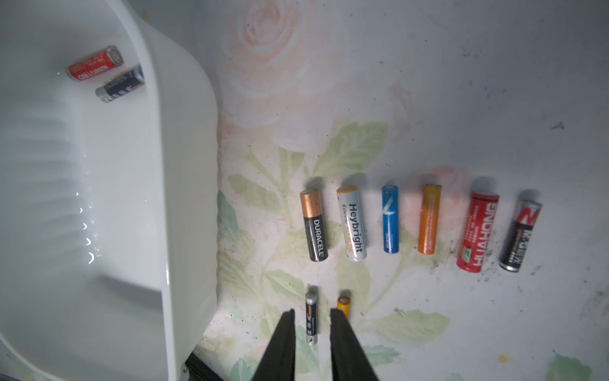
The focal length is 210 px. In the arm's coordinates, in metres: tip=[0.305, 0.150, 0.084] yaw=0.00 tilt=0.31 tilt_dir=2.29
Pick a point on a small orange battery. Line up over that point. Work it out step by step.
Small orange battery: at (430, 208)
Spot straight below the gripper: (324, 251)
Error right in the image: about 0.066 m
Error up in the image: about 0.033 m
Image right, in the arm's axes = (cos(yaw), sin(yaw)) = (cos(0.00), sin(0.00)) = (1.000, 0.000)
Image up, in the arm's axes = (-sin(yaw), cos(yaw)) = (0.000, 1.000)
Move = error right * image right + error up * image up = 0.066 * (1.000, 0.000) + 0.033 * (0.000, 1.000) = (0.066, 0.033) m
Goal = tip + move = (0.305, 0.150) + (0.066, 0.033) = (0.371, 0.183) m
Length of the move = sqrt(0.066^2 + 0.033^2) = 0.074 m
Lined up already (within 0.02 m)? 0.074 >= 0.02, so no
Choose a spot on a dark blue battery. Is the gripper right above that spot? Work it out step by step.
Dark blue battery: at (390, 191)
Spot straight below the gripper: (324, 251)
Error right in the image: about 0.041 m
Error up in the image: about 0.042 m
Image right, in the arm's axes = (cos(yaw), sin(yaw)) = (cos(0.00), sin(0.00)) = (1.000, 0.000)
Image up, in the arm's axes = (-sin(yaw), cos(yaw)) = (0.000, 1.000)
Move = error right * image right + error up * image up = 0.041 * (1.000, 0.000) + 0.042 * (0.000, 1.000) = (0.041, 0.042) m
Goal = tip + move = (0.305, 0.150) + (0.041, 0.042) = (0.346, 0.192) m
Length of the move = sqrt(0.041^2 + 0.042^2) = 0.059 m
Lined up (within 0.02 m)? 0.059 >= 0.02, so no
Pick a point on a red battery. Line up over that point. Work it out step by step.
Red battery: at (485, 201)
Spot straight below the gripper: (324, 251)
Error right in the image: about 0.094 m
Error up in the image: about 0.039 m
Image right, in the arm's axes = (cos(yaw), sin(yaw)) = (cos(0.00), sin(0.00)) = (1.000, 0.000)
Image up, in the arm's axes = (-sin(yaw), cos(yaw)) = (0.000, 1.000)
Move = error right * image right + error up * image up = 0.094 * (1.000, 0.000) + 0.039 * (0.000, 1.000) = (0.094, 0.039) m
Goal = tip + move = (0.305, 0.150) + (0.094, 0.039) = (0.399, 0.189) m
Length of the move = sqrt(0.094^2 + 0.039^2) = 0.102 m
Lined up already (within 0.02 m)? 0.102 >= 0.02, so no
